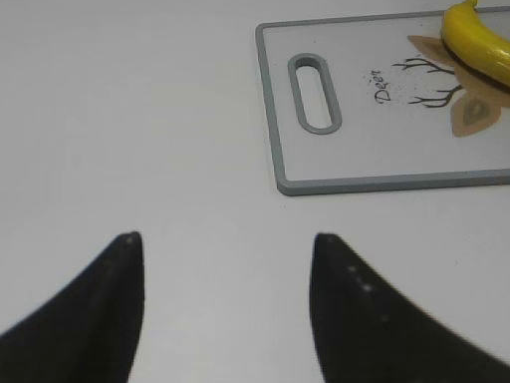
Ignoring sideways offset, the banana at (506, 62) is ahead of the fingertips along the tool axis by 33.7 cm.
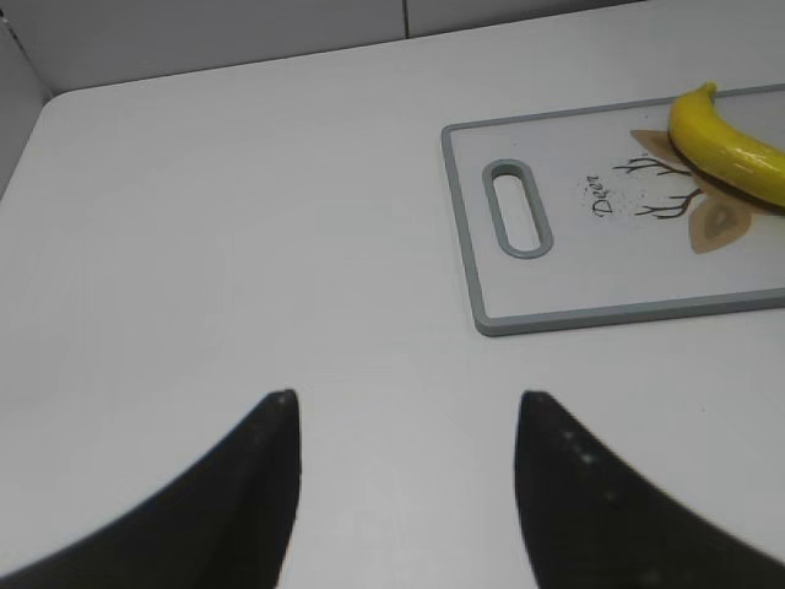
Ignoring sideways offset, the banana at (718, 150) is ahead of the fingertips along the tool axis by 35.3 cm.
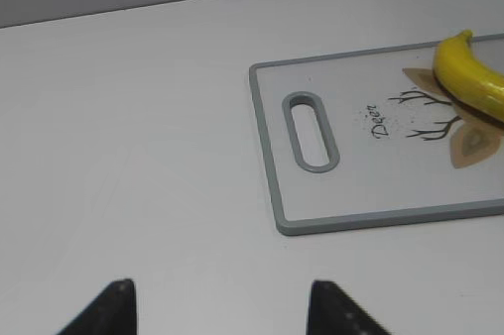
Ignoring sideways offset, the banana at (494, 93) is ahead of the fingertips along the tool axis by 33.6 cm.
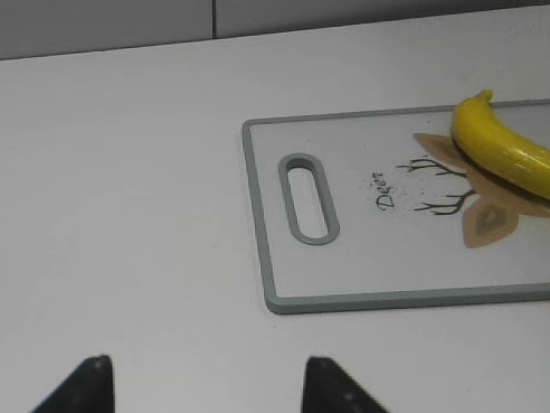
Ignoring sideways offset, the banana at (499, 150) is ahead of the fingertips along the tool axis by 35.1 cm.
